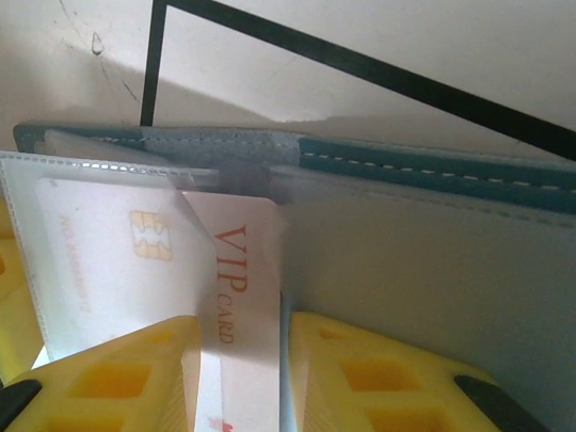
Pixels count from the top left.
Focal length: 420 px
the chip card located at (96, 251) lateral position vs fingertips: 0.033 meters to the left
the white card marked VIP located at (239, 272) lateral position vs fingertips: 0.001 meters to the left
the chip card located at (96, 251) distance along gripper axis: 0.010 meters
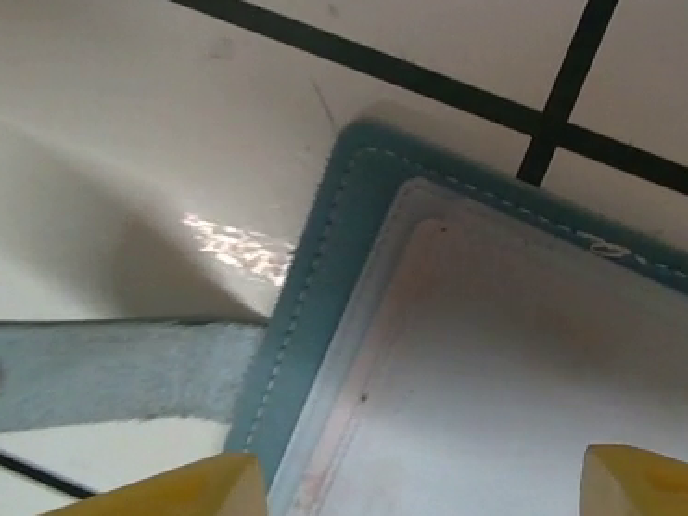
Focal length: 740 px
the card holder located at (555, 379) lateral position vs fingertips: 0.022 meters to the right
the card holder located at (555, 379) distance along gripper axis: 0.025 meters
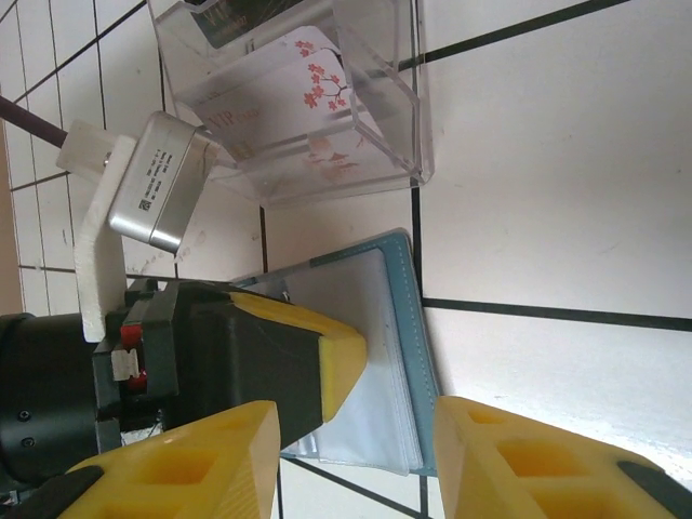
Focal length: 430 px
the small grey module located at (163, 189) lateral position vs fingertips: 0.060 meters to the left
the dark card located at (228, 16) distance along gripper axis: 0.143 meters
